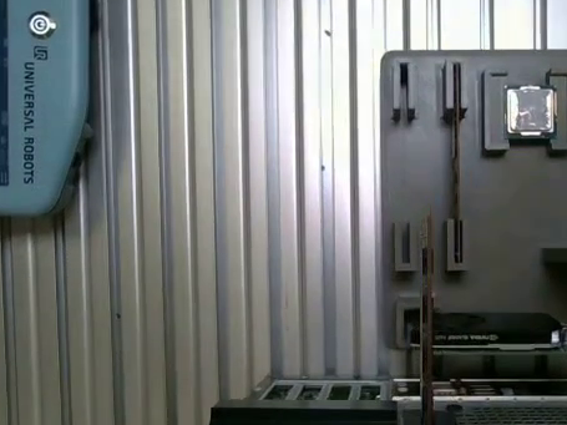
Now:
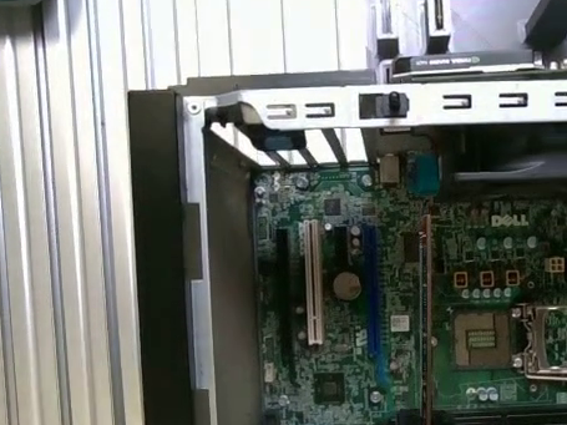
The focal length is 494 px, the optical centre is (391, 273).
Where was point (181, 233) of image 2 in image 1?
out of view
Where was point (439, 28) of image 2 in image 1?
[457, 261]
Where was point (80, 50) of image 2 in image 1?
[98, 250]
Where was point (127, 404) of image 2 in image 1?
out of view
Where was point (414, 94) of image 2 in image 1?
out of view
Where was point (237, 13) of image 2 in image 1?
[256, 221]
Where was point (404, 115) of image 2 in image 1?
out of view
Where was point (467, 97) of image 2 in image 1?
out of view
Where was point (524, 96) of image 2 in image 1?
out of view
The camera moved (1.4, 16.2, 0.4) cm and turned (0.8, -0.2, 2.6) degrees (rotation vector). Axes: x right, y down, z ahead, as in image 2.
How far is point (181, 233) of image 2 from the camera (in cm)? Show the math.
Match in image 1: out of view, so can't triangulate
Depth ~ 19.5 cm
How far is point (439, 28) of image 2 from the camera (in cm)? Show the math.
Match in image 1: (457, 261)
Lens distortion: small
Corrected for the turn = (457, 261) rotated by (-0.8, 0.2, -2.6) degrees = (458, 265)
Disparity in y = 265 - 28 = 237 px
Pixels from centre = 265 - 273 = -8 px
Depth = (focal length * move down - pixels from centre * move ahead) / disparity = (494 * 16.2 - (-8) * 0.4) / 237 = (8002.8 - (-3.2)) / 237 = 8006 / 237 = 33.8 cm
